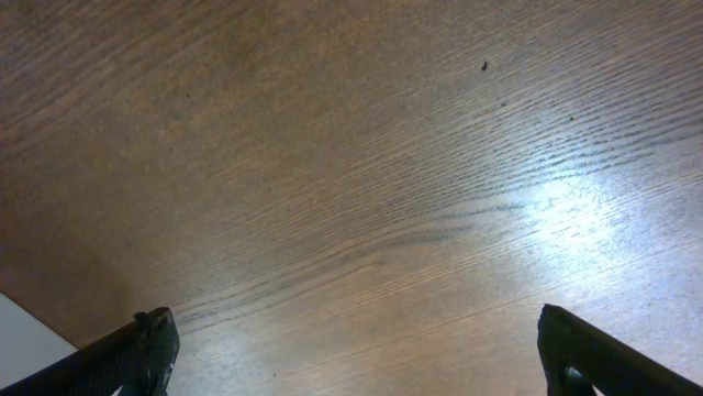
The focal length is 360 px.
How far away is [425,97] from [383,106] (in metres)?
0.023

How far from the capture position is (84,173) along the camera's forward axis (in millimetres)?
219

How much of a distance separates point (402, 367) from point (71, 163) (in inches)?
10.91

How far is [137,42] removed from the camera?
0.607 ft

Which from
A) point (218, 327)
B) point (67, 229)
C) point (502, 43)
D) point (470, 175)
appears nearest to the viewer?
point (502, 43)

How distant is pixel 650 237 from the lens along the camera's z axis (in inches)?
9.11

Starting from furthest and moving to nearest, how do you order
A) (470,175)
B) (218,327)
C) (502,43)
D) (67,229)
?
(218,327) > (67,229) > (470,175) > (502,43)

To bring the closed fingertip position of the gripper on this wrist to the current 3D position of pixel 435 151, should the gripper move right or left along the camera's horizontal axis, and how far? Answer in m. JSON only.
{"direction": "right", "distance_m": 0.051}

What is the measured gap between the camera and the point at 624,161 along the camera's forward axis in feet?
0.685

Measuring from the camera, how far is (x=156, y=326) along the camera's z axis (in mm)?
86

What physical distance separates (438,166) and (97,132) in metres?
0.202

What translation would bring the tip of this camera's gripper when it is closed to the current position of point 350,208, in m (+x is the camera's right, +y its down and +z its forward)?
(0.002, -0.027, 0.131)

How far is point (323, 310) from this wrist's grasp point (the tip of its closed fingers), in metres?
0.178

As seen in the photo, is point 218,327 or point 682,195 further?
point 218,327

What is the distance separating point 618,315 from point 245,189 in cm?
28.3

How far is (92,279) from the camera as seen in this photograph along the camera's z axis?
256mm

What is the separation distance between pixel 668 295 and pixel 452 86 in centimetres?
22.6

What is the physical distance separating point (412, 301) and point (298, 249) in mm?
92

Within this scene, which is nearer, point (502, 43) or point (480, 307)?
point (502, 43)

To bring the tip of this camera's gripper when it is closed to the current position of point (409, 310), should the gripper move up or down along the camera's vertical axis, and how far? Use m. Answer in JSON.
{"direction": "down", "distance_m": 0.049}

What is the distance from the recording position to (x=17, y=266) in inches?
9.92

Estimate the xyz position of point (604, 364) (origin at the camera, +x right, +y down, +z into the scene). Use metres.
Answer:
(0.051, 0.033, 0.070)

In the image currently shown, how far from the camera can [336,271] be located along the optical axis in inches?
9.77

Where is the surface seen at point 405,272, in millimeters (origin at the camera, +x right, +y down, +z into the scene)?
(40, 52, 248)

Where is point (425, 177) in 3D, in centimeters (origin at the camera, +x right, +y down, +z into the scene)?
(4.7, -1.1, 21.6)

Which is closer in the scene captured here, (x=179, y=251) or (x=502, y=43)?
(x=502, y=43)

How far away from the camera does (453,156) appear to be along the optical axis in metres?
0.210
